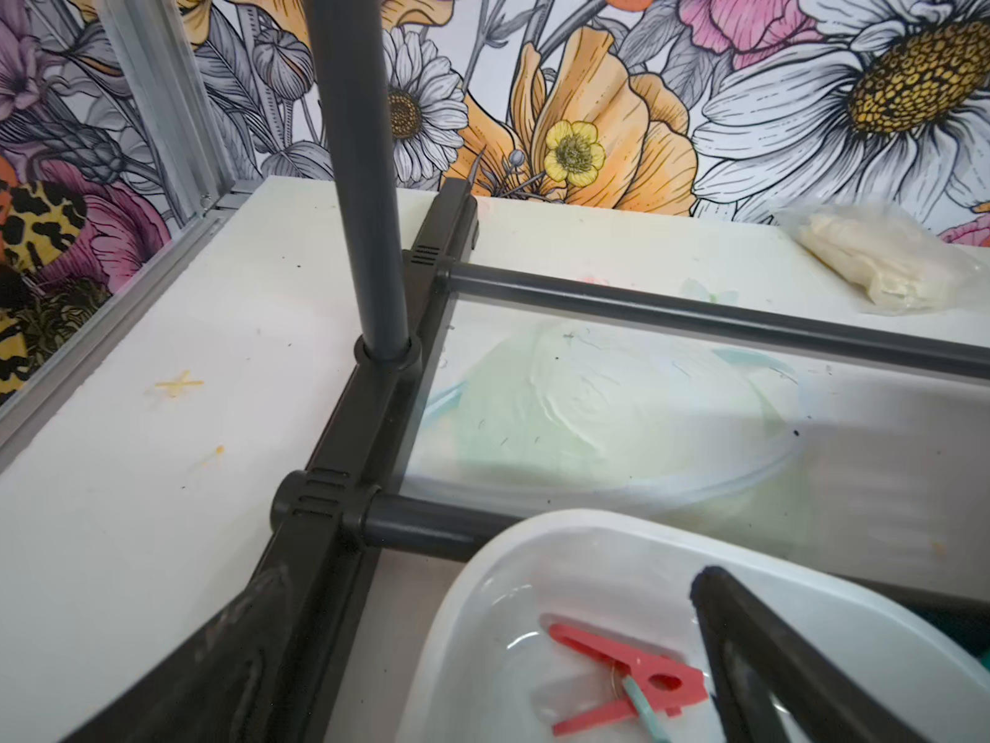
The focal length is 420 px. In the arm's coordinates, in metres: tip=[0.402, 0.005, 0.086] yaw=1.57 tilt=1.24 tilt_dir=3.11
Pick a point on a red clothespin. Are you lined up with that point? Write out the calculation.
Red clothespin: at (633, 659)
Where the gripper would land if lowered vertically: (490, 629)
Gap right in the image ≈ 0.054 m
Gap up in the image ≈ 0.001 m
Image right, in the arm's axes = (cos(yaw), sin(yaw)) = (cos(1.57), sin(1.57)) = (0.001, 1.000)
Image up, in the arm's axes = (-sin(yaw), cos(yaw)) = (-1.000, 0.001)
Move = gap right · image right + gap up · image up = 0.054 · (0.001, 1.000) + 0.001 · (-1.000, 0.001) = (-0.001, 0.054) m
Target = tip + move = (0.402, 0.005) + (-0.001, 0.054) = (0.401, 0.059) m
Distance to move = √((-0.001)² + 0.054²) = 0.054 m
Lined up (within 0.02 m)? 0.054 ≥ 0.02, so no
